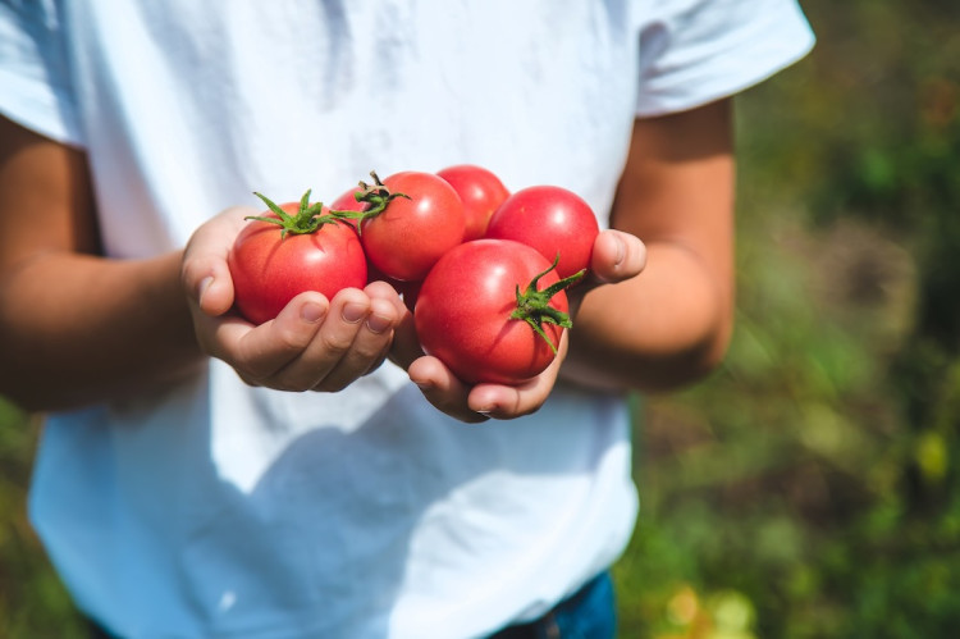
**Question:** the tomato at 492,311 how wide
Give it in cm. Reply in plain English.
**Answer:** Edge to edge, the tomato at 492,311 spans 6.4 cm.

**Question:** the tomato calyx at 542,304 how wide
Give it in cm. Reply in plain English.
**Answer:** Edge to edge, the tomato calyx at 542,304 spans 3.2 cm.

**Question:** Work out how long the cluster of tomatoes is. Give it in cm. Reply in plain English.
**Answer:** Lengthwise, the cluster of tomatoes comes in at around 14.9 cm.

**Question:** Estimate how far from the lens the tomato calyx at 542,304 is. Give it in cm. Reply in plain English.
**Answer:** The tomato calyx at 542,304 has a depth from the camera of 56.6 cm.

